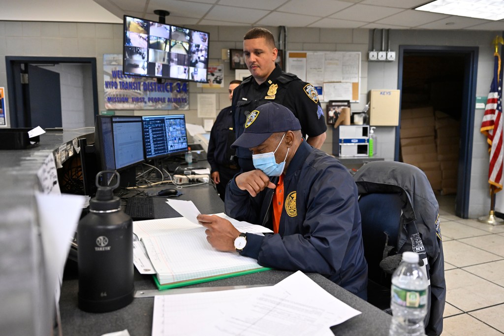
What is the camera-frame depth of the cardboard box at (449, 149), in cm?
680.1
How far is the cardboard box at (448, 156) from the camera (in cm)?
677.3
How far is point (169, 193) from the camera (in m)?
2.27
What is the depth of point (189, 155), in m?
3.75
